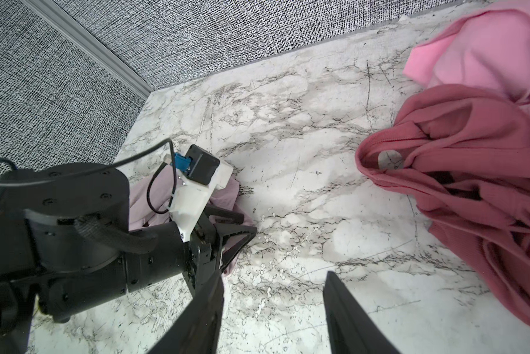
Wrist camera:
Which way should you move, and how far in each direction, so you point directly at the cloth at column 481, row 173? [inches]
6.4 inches to the right and 0.6 inches up
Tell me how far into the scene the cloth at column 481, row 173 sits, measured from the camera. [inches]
approximately 6.1 inches
